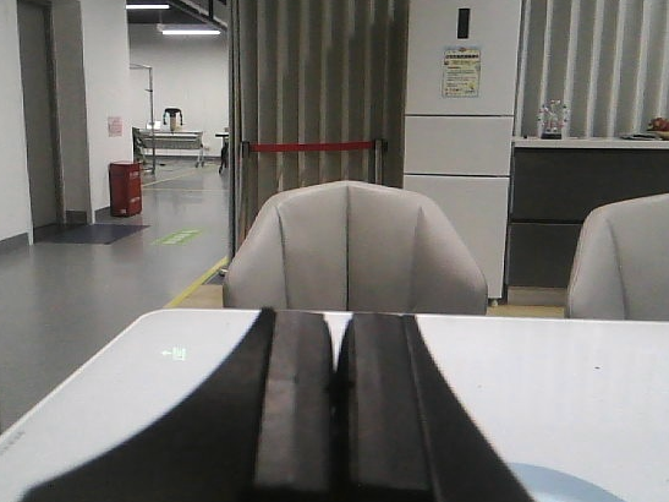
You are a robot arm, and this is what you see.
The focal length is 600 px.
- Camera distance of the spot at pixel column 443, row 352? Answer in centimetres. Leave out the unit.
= 79.4
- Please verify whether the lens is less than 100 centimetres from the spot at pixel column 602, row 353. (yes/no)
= Yes
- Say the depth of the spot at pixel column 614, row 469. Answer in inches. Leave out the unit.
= 20.9
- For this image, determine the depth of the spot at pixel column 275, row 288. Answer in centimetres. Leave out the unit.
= 114.4
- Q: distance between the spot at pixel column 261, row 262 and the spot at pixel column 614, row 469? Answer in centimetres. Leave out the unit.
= 72.1
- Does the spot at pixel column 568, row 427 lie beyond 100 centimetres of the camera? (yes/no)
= No
